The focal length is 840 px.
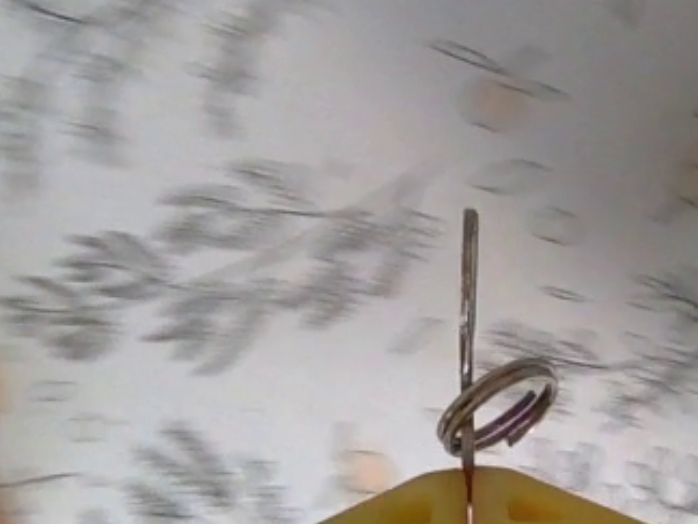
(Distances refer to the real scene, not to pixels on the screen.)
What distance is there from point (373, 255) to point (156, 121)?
0.052m

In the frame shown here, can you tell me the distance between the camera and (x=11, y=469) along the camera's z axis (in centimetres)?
20.9

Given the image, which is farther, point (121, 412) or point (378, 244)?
point (121, 412)

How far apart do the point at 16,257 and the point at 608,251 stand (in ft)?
0.426

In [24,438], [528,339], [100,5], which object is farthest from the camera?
[24,438]

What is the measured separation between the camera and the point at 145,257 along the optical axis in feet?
0.583

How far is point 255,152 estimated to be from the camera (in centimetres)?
16.0

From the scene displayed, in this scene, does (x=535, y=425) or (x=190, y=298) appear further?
(x=190, y=298)

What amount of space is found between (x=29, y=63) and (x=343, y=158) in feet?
0.248

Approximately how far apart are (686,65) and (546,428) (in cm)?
6.5

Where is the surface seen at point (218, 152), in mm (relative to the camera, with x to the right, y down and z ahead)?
(-25, -21, 164)

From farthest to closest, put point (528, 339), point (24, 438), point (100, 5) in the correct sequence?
point (24, 438), point (100, 5), point (528, 339)

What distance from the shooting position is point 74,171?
182mm

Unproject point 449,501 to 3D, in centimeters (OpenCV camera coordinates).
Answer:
(1.0, 2.3, 8.4)

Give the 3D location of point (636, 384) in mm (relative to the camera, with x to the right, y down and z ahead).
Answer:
(47, 20, 135)

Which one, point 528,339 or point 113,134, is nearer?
point 528,339

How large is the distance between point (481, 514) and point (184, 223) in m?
0.106

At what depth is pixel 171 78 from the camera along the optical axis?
0.166m

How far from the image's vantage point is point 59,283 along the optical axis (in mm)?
190

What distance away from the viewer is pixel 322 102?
5.97 inches

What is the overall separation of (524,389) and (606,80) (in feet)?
0.177

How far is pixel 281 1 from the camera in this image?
0.151 meters

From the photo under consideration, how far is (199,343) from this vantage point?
0.577 ft
